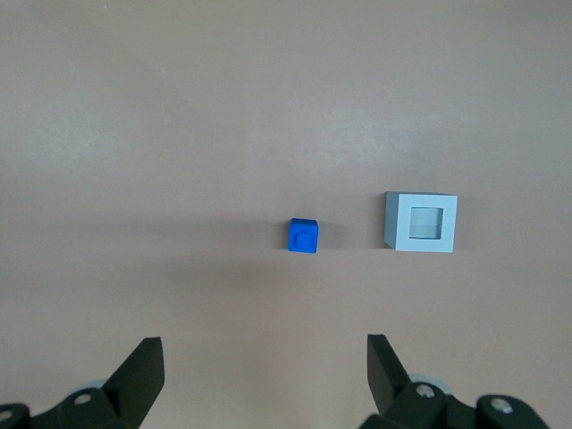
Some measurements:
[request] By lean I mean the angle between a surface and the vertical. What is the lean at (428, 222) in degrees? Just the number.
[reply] 87
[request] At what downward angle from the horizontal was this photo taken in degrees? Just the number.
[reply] 82
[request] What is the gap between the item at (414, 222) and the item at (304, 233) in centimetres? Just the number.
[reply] 11.5
